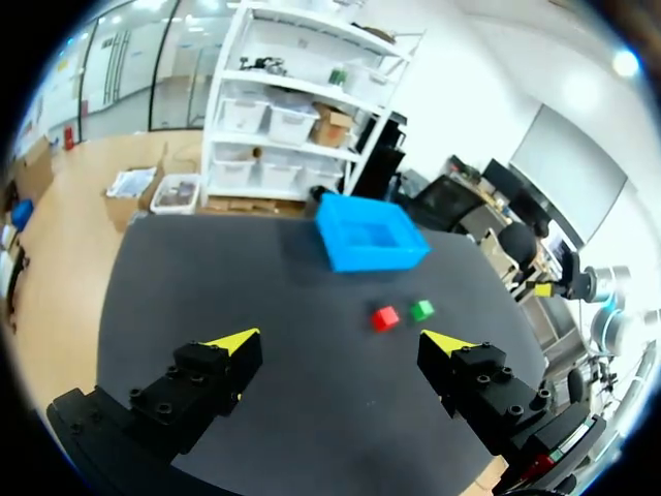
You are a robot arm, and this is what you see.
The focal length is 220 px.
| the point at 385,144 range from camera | 171 cm |
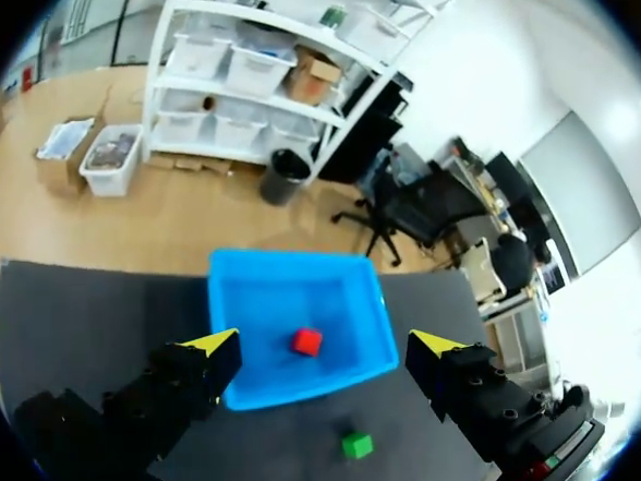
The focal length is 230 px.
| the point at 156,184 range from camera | 103 cm |
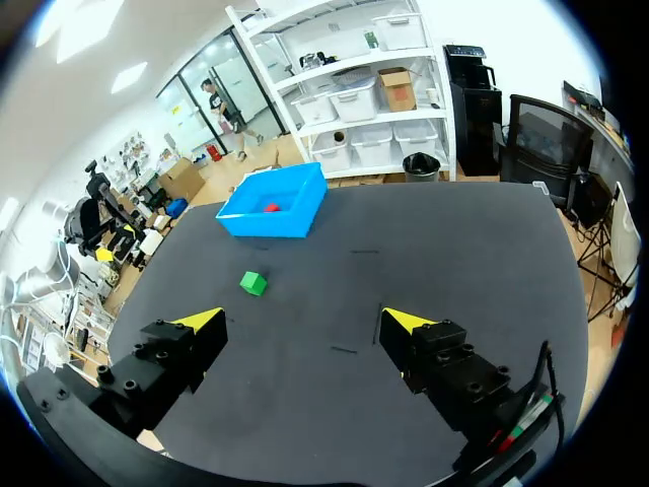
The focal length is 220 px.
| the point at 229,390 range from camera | 25 cm |
